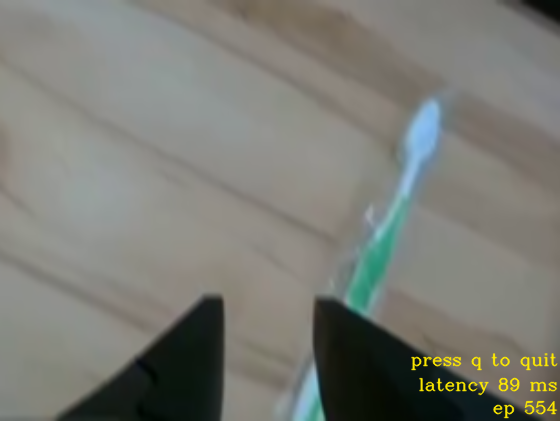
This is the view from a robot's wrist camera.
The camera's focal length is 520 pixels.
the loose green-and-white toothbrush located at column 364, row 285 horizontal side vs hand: right
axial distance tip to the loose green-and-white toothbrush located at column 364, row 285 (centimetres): 11.5
